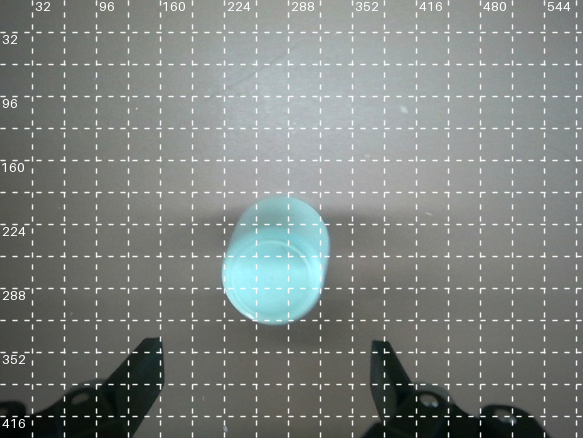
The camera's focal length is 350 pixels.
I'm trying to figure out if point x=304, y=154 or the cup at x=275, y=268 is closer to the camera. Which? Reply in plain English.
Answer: The cup at x=275, y=268 is nearer the lens.
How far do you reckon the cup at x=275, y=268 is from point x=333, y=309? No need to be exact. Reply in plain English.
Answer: Roughly 109 millimeters.
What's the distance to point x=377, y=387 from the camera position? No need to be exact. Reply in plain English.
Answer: It's about 136 millimeters away.
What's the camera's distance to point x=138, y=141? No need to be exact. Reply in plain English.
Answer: It's roughly 266 millimeters from the lens.
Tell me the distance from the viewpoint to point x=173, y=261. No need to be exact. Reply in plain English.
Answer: 281 millimeters from the camera.
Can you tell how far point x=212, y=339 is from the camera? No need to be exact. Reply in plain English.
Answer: It's 291 millimeters away.
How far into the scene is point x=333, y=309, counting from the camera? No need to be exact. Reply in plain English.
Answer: Around 284 millimeters.
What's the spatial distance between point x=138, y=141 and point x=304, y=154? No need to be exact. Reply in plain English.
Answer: Roughly 127 millimeters in a straight line.
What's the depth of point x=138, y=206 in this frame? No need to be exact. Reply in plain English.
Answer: Point x=138, y=206 sits about 274 millimeters away.
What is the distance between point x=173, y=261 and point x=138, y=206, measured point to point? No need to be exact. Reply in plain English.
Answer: Close to 51 millimeters.
